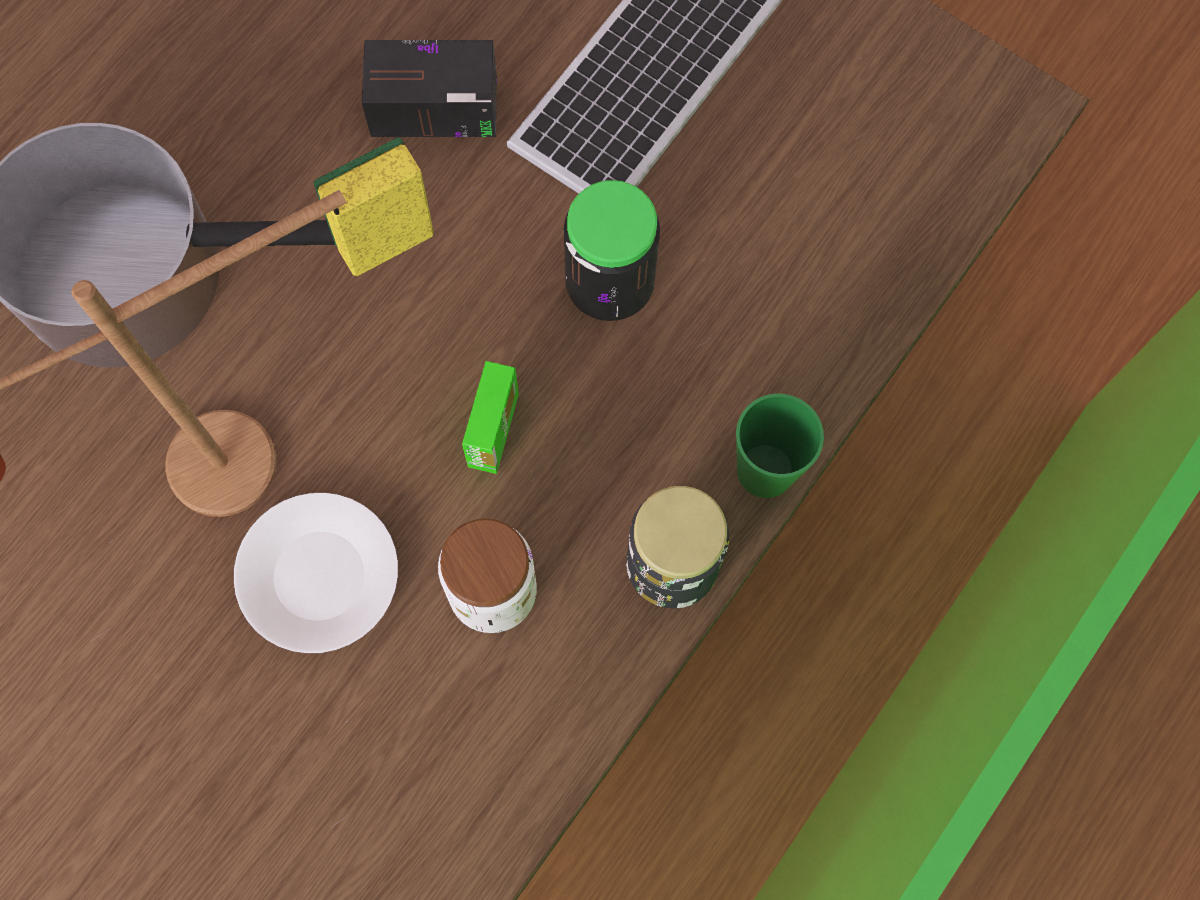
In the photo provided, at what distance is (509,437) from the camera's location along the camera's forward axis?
1.445 metres

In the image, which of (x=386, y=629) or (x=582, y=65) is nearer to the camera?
(x=386, y=629)

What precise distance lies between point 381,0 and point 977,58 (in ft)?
2.012

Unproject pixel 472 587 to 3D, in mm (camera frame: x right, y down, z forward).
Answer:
(-106, 115, 1280)

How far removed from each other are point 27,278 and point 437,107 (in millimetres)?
429

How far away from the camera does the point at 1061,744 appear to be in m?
1.974

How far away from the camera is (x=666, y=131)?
152.4cm

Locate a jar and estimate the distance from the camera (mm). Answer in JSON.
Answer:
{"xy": [488, 575], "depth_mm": 1283}

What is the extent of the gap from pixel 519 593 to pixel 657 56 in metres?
0.587

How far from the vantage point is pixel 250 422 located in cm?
143.2

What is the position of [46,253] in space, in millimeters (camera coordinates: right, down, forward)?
(-537, -191, 1491)

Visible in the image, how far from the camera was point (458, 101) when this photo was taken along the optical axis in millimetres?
1470

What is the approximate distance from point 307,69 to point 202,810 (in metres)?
0.734

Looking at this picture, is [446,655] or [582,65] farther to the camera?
[582,65]

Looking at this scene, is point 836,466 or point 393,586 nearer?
point 393,586

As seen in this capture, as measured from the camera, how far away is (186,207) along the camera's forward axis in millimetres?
1506

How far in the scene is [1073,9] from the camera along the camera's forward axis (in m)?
2.290

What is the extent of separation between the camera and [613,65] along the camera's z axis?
5.059 ft
